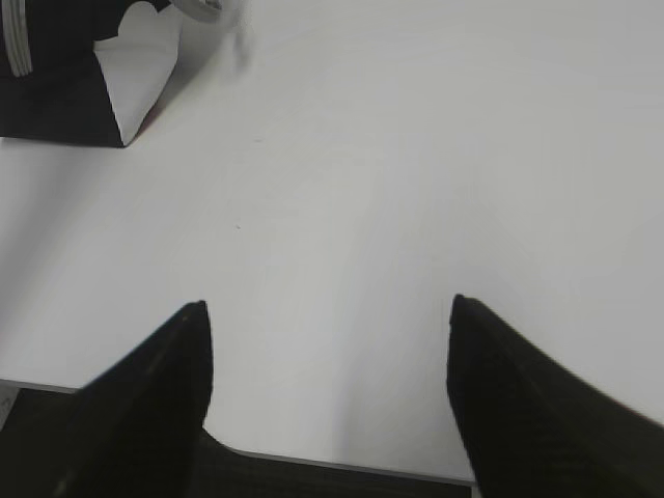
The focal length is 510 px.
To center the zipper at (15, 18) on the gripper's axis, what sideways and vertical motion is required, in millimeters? 210 mm to the left; 60 mm up
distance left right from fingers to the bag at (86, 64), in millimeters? 193 mm to the left
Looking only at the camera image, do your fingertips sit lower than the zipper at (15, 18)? yes
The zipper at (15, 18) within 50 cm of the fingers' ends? yes
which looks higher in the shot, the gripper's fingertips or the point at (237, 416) the gripper's fingertips
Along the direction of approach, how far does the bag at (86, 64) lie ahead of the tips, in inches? 13.6 in
